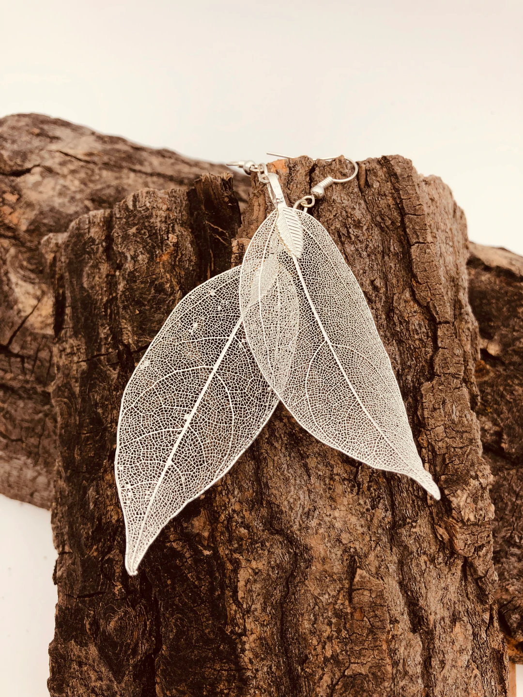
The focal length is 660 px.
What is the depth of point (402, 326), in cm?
11.9
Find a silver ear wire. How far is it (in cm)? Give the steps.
Pixel: (331, 180)
Endpoints: (312, 194), (357, 165)
Size in the image = √((357 − 312)² + (194 − 165)²) = 54 px
Actual size ≈ 1.0 cm
Distance from the camera = focal length × actual size ÷ size in the image = 660 × 1.0 ÷ 54 = 12.2 cm
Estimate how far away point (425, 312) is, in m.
0.120
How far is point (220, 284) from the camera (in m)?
0.112
